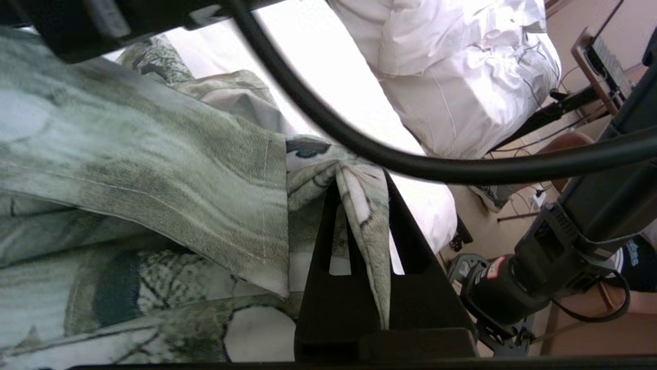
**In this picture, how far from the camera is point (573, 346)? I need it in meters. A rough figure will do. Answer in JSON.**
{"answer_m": 1.45}

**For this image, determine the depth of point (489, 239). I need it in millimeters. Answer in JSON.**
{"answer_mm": 1708}

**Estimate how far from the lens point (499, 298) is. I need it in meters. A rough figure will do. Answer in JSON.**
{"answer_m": 0.47}

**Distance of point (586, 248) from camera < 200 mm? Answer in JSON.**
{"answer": false}

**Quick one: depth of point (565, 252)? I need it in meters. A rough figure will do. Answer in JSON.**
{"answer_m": 0.38}

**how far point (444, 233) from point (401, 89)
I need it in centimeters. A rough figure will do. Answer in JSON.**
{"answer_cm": 64}

